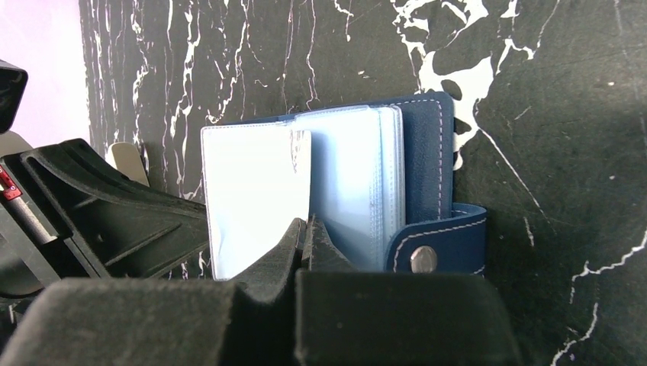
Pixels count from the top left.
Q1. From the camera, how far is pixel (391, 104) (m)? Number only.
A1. 0.132

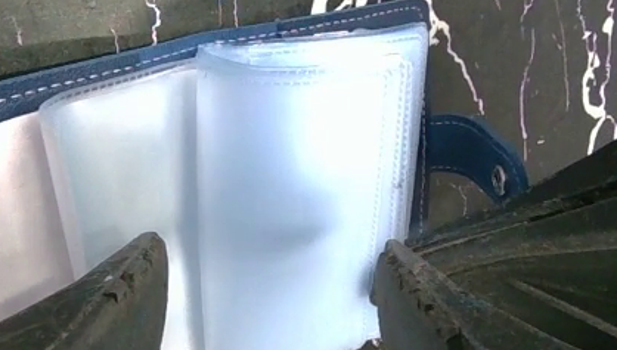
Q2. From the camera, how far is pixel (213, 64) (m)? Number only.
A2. 0.152

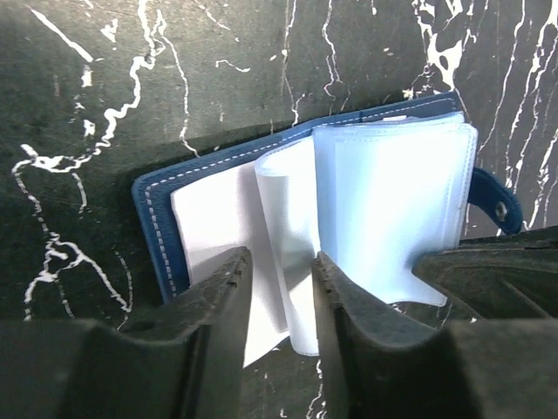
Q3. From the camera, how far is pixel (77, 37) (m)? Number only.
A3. 0.108

